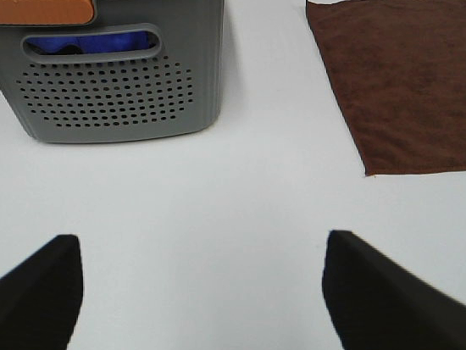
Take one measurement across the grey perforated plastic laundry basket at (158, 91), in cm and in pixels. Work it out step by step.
Real span ≈ 21.7 cm
Edge pixels: (0, 88), (221, 46)
Span in pixels = √((221 − 0)² + (88 − 46)²) = 225 px
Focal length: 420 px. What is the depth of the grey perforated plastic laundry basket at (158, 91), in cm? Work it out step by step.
Depth = focal length × real span / span in pixels = 420 × 21.7 / 225 = 40.5 cm
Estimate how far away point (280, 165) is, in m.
0.455
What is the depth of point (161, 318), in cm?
35.5
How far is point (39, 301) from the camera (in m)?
0.092
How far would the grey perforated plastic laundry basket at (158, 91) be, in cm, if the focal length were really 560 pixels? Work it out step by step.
Depth = focal length × real span / span in pixels = 560 × 21.7 / 225 = 54.0 cm
